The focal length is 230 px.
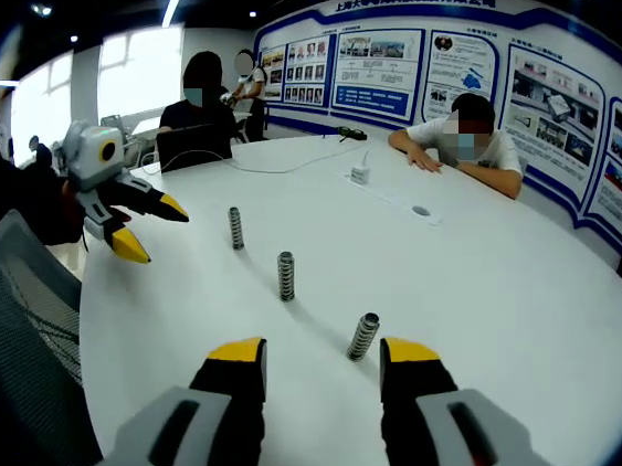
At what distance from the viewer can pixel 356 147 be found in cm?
88.0

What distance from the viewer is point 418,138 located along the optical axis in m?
0.936

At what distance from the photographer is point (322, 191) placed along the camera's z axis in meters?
0.480

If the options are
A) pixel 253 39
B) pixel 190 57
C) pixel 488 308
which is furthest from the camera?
pixel 253 39

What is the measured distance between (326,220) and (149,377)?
331 mm

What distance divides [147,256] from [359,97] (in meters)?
2.716

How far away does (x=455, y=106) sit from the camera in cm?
65.5

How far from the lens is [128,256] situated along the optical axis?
0.582 ft

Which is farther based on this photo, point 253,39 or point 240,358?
point 253,39

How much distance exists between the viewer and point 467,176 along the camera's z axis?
0.775 meters

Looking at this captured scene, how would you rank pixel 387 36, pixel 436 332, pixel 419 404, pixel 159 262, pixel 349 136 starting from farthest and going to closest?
pixel 387 36 > pixel 349 136 > pixel 159 262 > pixel 436 332 > pixel 419 404

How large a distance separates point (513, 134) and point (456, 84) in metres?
0.652

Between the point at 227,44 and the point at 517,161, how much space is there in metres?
4.979

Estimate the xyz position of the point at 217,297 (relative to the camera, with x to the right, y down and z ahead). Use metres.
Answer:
(-0.102, 0.069, 0.230)

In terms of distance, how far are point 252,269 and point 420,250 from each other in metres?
0.244

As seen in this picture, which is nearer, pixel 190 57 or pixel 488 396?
pixel 488 396

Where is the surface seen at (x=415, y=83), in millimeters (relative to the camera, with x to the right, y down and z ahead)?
(980, -1435, 1717)

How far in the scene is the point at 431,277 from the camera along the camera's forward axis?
0.276m

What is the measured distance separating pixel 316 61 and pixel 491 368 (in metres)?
3.426

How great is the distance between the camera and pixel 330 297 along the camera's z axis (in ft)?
0.800

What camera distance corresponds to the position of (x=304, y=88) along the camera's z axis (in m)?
2.916

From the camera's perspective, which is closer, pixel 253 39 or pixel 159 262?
pixel 159 262

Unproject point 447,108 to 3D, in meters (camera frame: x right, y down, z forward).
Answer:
(1.204, -1.113, 1.591)
